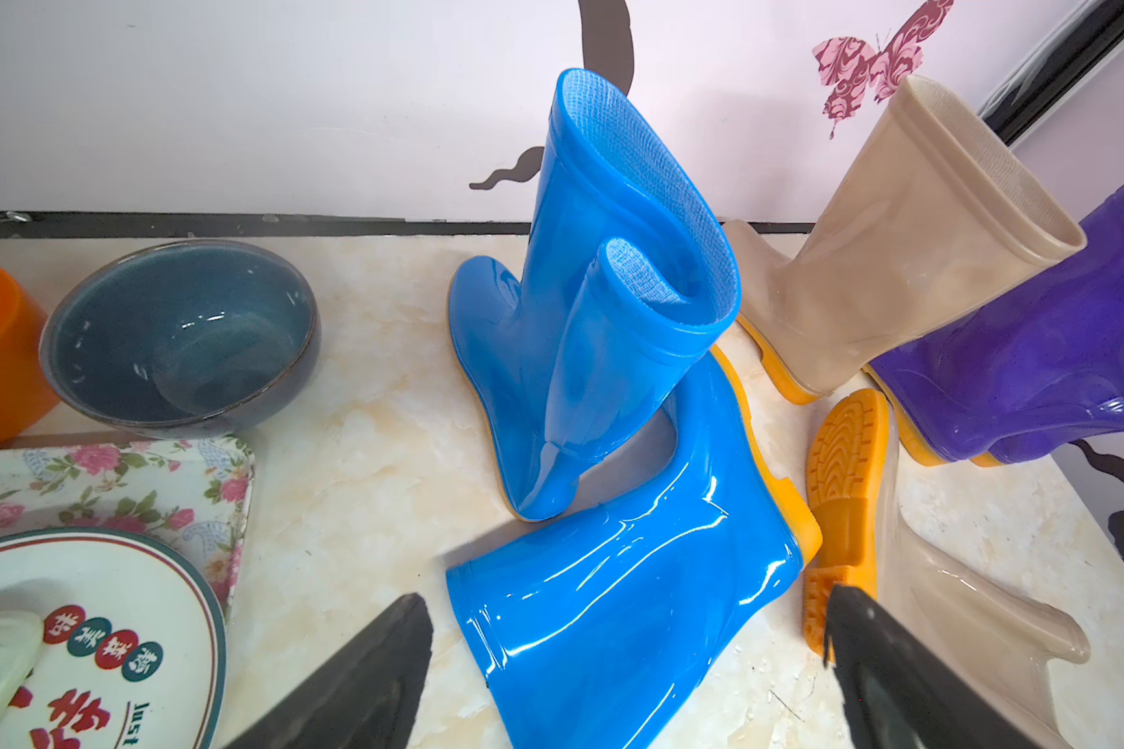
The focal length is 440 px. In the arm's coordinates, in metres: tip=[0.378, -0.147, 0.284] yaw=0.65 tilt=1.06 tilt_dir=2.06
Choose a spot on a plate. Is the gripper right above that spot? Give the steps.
Plate: pixel (114, 709)
Spot straight below the gripper: (524, 656)
Error right in the picture ≈ -0.219 m
Error up in the picture ≈ -0.024 m
Picture right, in the arm's axes = (cos(yaw), sin(yaw)) = (cos(0.65), sin(0.65)) = (0.796, 0.605)
Picture up, in the arm's axes = (-sin(yaw), cos(yaw)) = (-0.605, 0.796)
Move = error right · picture right + error up · picture up = -0.219 · (0.796, 0.605) + (-0.024) · (-0.605, 0.796) = (-0.160, -0.152) m
Goal = tip + move = (0.378, -0.147) + (-0.160, -0.152) = (0.218, -0.299) m
Length of the move = √((-0.160)² + (-0.152)²) = 0.221 m
Lined up (within 0.02 m)? 0.221 ≥ 0.02, so no
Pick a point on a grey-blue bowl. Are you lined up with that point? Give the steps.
Grey-blue bowl: pixel (179, 347)
Spot straight below the gripper: (524, 656)
Error right in the picture ≈ -0.274 m
Error up in the picture ≈ 0.181 m
Picture right, in the arm's axes = (cos(yaw), sin(yaw)) = (cos(0.65), sin(0.65)) = (0.796, 0.605)
Picture up, in the arm's axes = (-sin(yaw), cos(yaw)) = (-0.605, 0.796)
Move = error right · picture right + error up · picture up = -0.274 · (0.796, 0.605) + 0.181 · (-0.605, 0.796) = (-0.328, -0.022) m
Goal = tip + move = (0.378, -0.147) + (-0.328, -0.022) = (0.050, -0.169) m
Length of the move = √((-0.328)² + (-0.022)²) = 0.329 m
Lined up (within 0.02 m)? 0.329 ≥ 0.02, so no
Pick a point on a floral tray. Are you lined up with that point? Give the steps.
Floral tray: pixel (171, 491)
Spot straight below the gripper: (524, 656)
Error right in the picture ≈ -0.247 m
Error up in the picture ≈ 0.088 m
Picture right, in the arm's axes = (cos(yaw), sin(yaw)) = (cos(0.65), sin(0.65)) = (0.796, 0.605)
Picture up, in the arm's axes = (-sin(yaw), cos(yaw)) = (-0.605, 0.796)
Move = error right · picture right + error up · picture up = -0.247 · (0.796, 0.605) + 0.088 · (-0.605, 0.796) = (-0.250, -0.079) m
Goal = tip + move = (0.378, -0.147) + (-0.250, -0.079) = (0.128, -0.226) m
Length of the move = √((-0.250)² + (-0.079)²) = 0.262 m
Lined up (within 0.02 m)? 0.262 ≥ 0.02, so no
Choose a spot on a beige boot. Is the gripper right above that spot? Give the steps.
Beige boot: pixel (941, 222)
Spot straight below the gripper: (524, 656)
Error right in the picture ≈ 0.246 m
Error up in the picture ≈ 0.244 m
Picture right, in the arm's axes = (cos(yaw), sin(yaw)) = (cos(0.65), sin(0.65)) = (0.796, 0.605)
Picture up, in the arm's axes = (-sin(yaw), cos(yaw)) = (-0.605, 0.796)
Move = error right · picture right + error up · picture up = 0.246 · (0.796, 0.605) + 0.244 · (-0.605, 0.796) = (0.048, 0.343) m
Goal = tip + move = (0.378, -0.147) + (0.048, 0.343) = (0.426, 0.196) m
Length of the move = √(0.048² + 0.343²) = 0.346 m
Lined up (within 0.02 m)? 0.346 ≥ 0.02, so no
